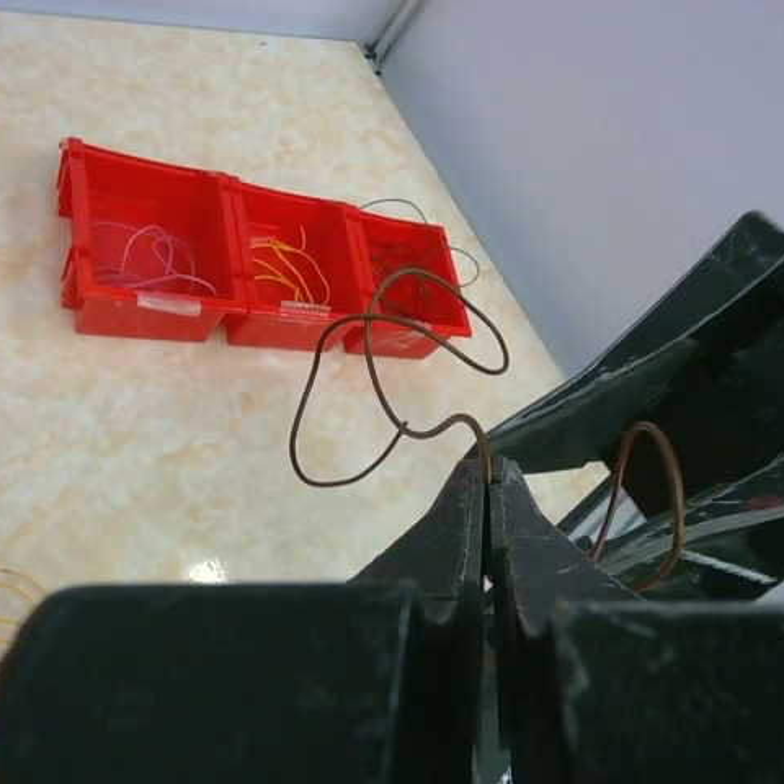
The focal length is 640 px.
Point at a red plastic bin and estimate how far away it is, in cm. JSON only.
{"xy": [152, 262], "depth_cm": 57.0}
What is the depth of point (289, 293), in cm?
64.5
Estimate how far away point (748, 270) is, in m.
0.193
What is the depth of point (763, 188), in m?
0.719
